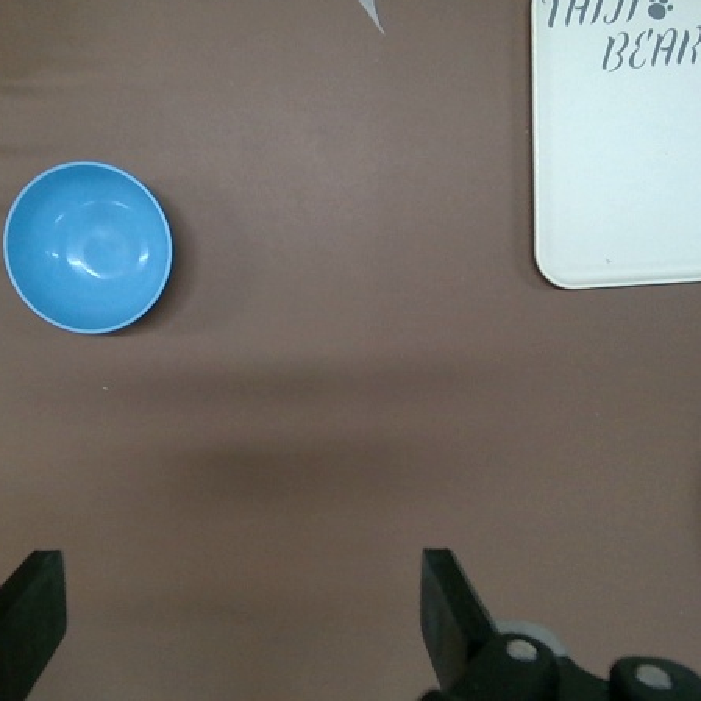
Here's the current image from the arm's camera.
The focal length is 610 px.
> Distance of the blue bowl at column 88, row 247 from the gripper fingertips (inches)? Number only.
16.0
